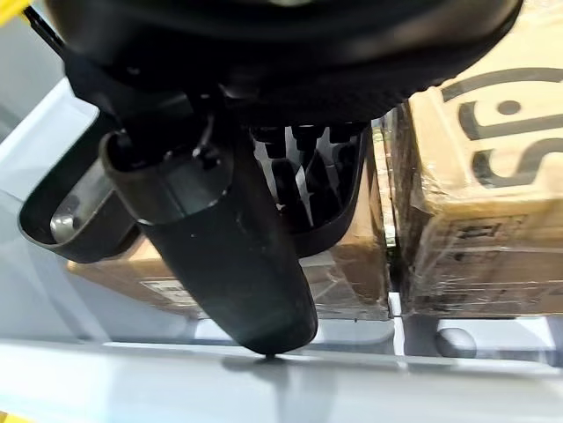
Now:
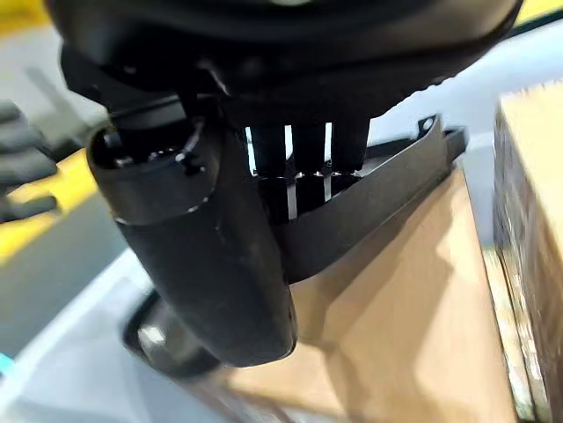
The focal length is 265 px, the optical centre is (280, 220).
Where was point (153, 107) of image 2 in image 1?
on the gripper
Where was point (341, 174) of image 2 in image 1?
moved
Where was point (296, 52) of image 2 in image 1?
on the gripper
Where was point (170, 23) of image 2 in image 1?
on the gripper
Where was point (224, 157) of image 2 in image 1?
on the gripper
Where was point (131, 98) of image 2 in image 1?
on the gripper
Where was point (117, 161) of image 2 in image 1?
on the gripper
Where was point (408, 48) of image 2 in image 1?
on the gripper
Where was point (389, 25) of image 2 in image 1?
on the gripper
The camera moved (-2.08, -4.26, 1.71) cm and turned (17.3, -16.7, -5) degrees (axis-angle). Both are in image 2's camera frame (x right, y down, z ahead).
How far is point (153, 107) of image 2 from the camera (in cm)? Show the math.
In image 1: it moves with the camera, so can't triangulate
Depth by eye ≈ 5.1 cm
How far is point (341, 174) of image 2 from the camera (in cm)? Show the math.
In image 1: it moved, so can't triangulate
Depth by eye ≈ 11.9 cm
